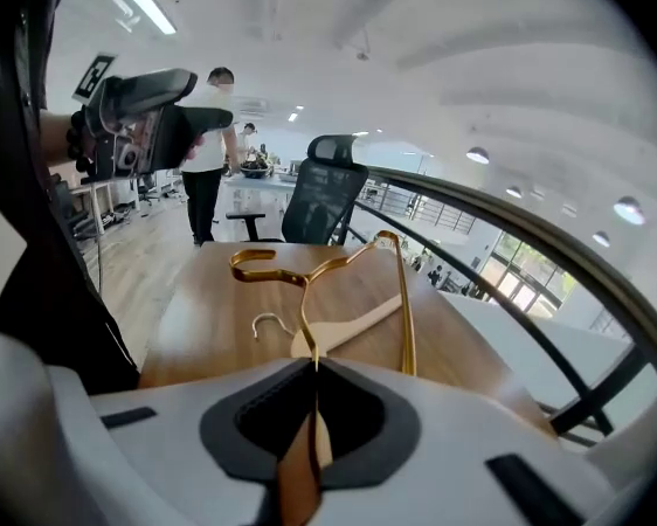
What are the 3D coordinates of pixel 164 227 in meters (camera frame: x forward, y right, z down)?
(2.026, -2.484, -0.575)

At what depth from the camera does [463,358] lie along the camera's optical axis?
0.258 m

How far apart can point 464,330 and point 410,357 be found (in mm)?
193

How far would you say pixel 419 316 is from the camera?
341 mm

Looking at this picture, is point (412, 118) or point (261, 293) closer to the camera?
point (261, 293)

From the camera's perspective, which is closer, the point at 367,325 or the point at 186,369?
the point at 186,369

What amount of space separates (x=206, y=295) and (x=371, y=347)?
285mm

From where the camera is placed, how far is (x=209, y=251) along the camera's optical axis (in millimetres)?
372

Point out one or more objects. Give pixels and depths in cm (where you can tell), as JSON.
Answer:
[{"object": "wooden hanger", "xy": [351, 324]}, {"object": "office chair", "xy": [320, 203], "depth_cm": 95.5}, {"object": "gold hanger", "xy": [405, 315]}]

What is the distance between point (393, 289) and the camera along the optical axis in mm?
410

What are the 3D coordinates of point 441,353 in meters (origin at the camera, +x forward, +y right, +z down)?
(0.262, 0.200, 0.156)

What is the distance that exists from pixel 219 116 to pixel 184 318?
0.929 ft

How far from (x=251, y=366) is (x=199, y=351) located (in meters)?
0.073

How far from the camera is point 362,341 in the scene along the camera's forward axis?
0.258 m

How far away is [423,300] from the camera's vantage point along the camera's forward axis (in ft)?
1.291

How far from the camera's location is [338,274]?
1.363 ft

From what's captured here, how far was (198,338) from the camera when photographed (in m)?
0.189

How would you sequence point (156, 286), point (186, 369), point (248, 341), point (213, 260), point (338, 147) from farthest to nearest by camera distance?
1. point (156, 286)
2. point (338, 147)
3. point (213, 260)
4. point (248, 341)
5. point (186, 369)
